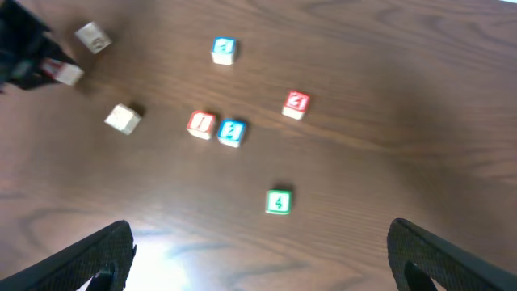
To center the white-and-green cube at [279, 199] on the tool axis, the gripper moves 30mm to the right and 144mm down.
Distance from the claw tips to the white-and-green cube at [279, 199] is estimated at 265mm.
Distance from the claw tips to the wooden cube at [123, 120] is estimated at 354mm.
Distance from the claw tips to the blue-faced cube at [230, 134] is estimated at 291mm.
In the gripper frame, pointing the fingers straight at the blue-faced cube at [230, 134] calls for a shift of 39mm to the left and 74mm down.
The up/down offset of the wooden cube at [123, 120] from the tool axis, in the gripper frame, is 55mm down.
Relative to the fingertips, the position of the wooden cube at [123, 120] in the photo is higher.
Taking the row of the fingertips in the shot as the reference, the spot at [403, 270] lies below it.
